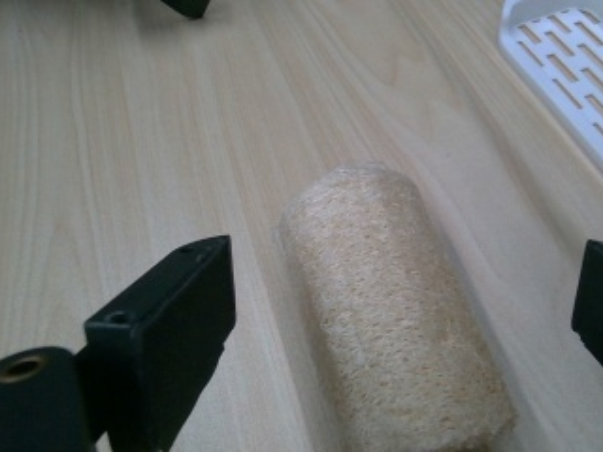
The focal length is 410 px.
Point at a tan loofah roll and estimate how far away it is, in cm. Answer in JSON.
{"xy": [415, 387], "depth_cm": 9.4}
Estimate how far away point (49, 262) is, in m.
0.172
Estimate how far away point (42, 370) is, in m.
0.056
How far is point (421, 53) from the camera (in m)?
0.218
